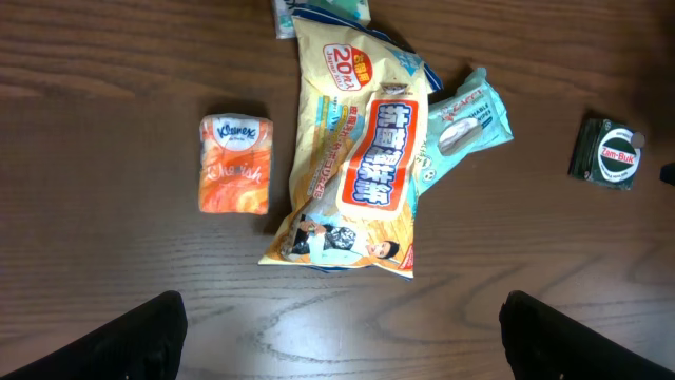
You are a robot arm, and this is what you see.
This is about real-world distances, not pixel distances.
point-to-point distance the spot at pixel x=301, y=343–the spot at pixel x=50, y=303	20.7cm
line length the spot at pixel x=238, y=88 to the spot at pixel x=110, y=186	12.6cm
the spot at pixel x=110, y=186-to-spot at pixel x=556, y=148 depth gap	11.4cm
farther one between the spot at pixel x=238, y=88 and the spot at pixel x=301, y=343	the spot at pixel x=301, y=343
